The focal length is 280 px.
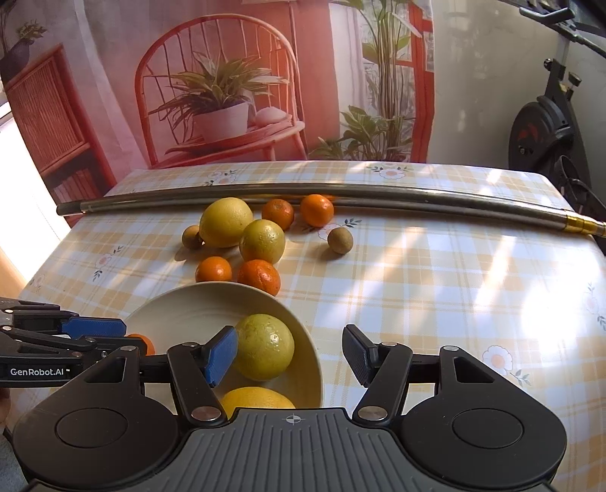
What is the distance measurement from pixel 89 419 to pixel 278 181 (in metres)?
0.405

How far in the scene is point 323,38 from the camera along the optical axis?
0.548m

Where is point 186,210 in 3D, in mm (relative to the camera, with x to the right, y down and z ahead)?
(-154, -80, 394)

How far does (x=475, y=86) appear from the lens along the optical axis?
0.887 metres

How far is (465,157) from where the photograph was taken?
3.767 feet

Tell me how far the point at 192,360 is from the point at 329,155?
0.821 m

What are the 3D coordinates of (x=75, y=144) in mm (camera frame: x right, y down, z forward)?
(-525, -295, 497)

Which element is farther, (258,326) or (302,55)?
(302,55)

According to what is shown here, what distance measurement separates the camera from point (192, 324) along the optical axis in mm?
239

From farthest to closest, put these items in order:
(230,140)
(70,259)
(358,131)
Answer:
(358,131) > (230,140) > (70,259)

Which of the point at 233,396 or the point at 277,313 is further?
the point at 277,313

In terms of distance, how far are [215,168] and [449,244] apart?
407mm

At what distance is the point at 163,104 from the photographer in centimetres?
54.2

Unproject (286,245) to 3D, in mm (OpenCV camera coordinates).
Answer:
(-4, -21, 307)

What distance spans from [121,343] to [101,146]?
2.007 feet

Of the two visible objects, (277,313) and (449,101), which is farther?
(449,101)

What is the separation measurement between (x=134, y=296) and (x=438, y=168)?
1.530ft

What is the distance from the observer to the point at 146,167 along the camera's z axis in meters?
0.636

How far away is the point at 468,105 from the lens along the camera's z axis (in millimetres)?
968

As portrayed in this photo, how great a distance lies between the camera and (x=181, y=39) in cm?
44.7

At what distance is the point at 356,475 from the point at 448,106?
1437 mm

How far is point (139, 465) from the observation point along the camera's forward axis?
0.036m

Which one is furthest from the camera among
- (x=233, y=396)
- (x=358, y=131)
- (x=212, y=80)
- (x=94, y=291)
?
(x=358, y=131)
